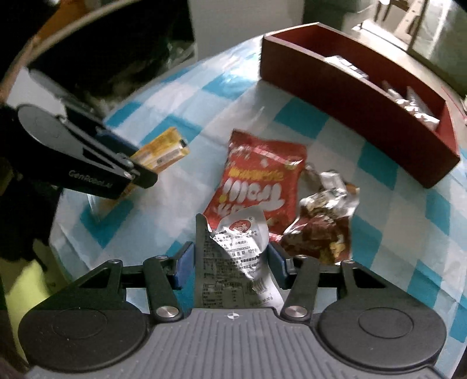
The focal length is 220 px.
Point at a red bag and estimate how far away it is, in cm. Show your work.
Location: (261, 173)
Edges: (222, 179), (296, 195)
Apparent span = sqrt((296 - 222)^2 + (195 - 179)^2) = 76 px
Actual span: about 6.6 cm
Depth = focal length * actual span / apparent span = 220 * 6.6 / 76 = 19.1 cm
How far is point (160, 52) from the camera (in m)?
0.379
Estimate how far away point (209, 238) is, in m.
0.134
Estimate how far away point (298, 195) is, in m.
0.189
